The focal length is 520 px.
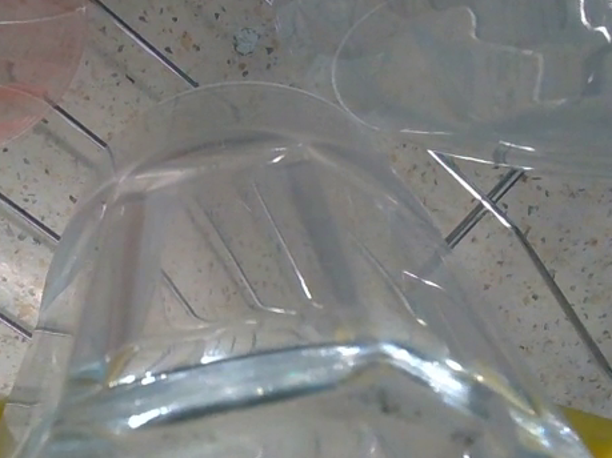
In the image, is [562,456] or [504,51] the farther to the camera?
[504,51]

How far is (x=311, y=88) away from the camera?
0.560ft

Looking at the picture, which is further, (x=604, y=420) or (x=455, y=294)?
(x=455, y=294)

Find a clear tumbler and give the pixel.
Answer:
(275, 334)

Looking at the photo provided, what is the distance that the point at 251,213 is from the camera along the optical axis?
158mm

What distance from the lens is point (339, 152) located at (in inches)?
6.86

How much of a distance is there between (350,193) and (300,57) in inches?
1.84

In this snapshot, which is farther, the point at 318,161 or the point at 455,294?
the point at 455,294

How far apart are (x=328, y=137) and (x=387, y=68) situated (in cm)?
3.0

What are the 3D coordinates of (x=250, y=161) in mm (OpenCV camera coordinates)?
(-18, -21, 162)

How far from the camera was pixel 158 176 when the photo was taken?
6.26 inches

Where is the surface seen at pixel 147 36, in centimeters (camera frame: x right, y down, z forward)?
(-4.9, -6.0, 15.7)

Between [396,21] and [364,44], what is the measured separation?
12 mm

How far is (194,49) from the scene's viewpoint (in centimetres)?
16.1

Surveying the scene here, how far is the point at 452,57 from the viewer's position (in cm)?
17.6

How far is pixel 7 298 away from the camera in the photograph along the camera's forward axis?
174 millimetres

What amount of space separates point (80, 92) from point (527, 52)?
148mm

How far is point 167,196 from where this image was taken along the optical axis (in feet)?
0.52
